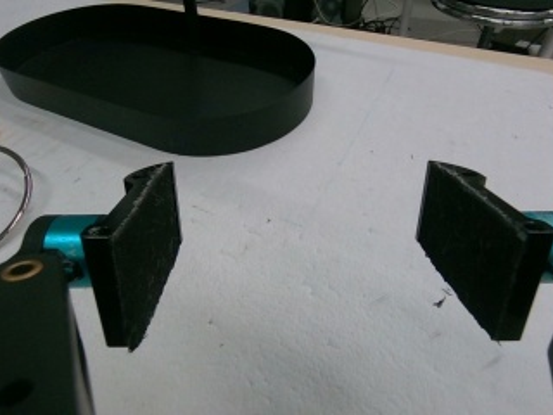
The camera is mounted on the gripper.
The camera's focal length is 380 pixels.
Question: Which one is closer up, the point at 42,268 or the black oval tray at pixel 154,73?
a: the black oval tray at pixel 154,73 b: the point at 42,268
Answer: b

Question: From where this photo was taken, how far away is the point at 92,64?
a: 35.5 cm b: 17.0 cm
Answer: a

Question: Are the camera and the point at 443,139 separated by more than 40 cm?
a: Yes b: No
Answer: b

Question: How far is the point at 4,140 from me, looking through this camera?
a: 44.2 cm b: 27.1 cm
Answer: b

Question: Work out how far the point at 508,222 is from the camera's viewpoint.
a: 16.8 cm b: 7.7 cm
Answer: b

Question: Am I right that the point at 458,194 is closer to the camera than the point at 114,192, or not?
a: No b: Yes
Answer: b

